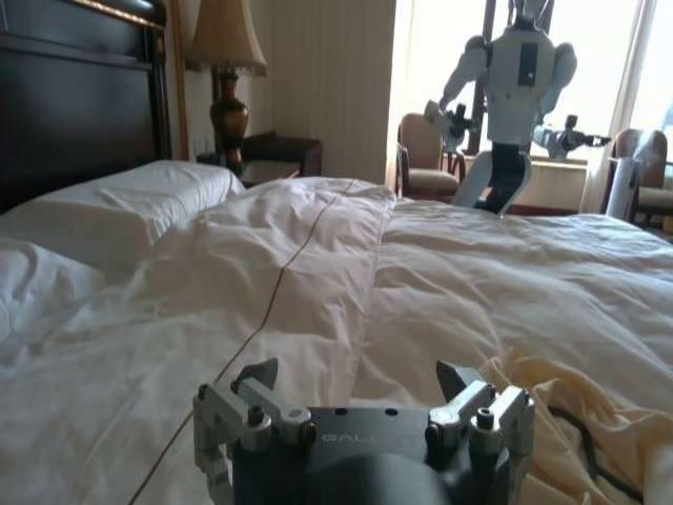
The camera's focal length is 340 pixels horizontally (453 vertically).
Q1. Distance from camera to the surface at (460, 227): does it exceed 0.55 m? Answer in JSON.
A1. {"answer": true}

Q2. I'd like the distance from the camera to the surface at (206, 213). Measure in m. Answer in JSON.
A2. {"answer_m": 0.9}

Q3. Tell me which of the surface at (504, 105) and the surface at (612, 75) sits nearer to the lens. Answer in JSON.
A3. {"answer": "surface at (504, 105)"}

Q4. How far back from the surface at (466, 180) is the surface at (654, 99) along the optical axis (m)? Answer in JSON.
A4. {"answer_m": 1.8}

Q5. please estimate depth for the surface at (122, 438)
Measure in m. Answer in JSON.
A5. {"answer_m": 0.4}

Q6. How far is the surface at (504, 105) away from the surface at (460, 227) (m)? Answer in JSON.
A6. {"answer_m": 0.7}

